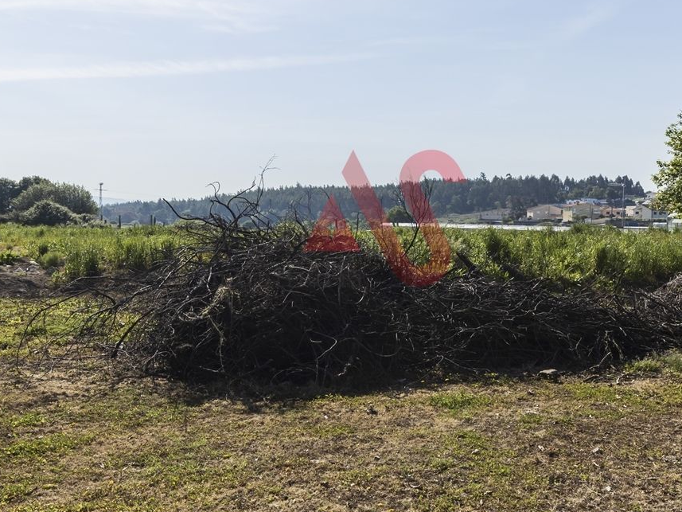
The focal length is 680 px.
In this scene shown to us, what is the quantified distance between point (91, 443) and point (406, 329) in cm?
375

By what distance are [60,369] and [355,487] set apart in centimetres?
436

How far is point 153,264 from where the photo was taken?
497 inches

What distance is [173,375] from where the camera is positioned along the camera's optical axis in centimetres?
709

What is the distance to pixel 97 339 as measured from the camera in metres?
8.46

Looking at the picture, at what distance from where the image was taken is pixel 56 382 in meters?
6.79

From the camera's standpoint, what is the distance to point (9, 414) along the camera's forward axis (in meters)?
5.71

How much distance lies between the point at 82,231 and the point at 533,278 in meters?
14.5

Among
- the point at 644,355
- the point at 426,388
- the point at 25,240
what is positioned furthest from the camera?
the point at 25,240

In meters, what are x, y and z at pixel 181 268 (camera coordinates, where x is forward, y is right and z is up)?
(8.59, -2.01, -0.14)

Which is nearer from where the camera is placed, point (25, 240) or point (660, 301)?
point (660, 301)

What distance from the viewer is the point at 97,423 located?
5581 mm

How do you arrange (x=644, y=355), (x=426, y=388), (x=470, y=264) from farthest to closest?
1. (x=470, y=264)
2. (x=644, y=355)
3. (x=426, y=388)

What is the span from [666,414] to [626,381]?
1267 mm

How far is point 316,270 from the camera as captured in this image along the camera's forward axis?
25.8 ft

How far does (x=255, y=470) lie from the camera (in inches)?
178

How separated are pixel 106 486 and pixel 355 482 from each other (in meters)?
1.52

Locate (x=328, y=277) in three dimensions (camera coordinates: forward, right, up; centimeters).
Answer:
(783, -15, -23)

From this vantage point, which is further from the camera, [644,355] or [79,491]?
[644,355]

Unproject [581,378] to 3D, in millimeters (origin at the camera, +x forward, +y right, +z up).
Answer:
(7265, 2511, -1263)

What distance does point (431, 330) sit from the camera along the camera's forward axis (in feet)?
26.0

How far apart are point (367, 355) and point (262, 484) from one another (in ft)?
11.2

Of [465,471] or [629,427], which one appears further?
[629,427]
